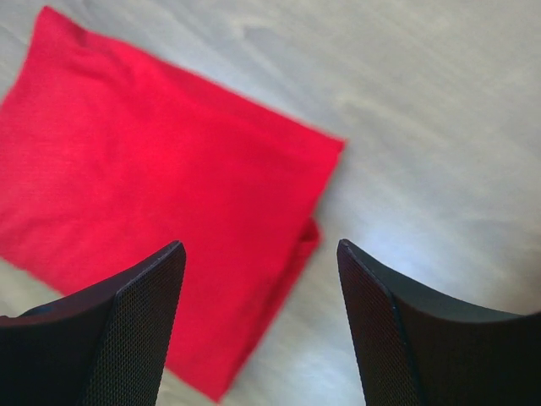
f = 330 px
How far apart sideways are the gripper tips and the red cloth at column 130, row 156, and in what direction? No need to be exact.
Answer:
11 centimeters to the left, more or less.
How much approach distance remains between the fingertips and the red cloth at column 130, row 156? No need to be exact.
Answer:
12 centimeters.
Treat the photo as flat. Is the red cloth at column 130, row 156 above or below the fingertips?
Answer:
The red cloth at column 130, row 156 appears above the fingertips in the photo.
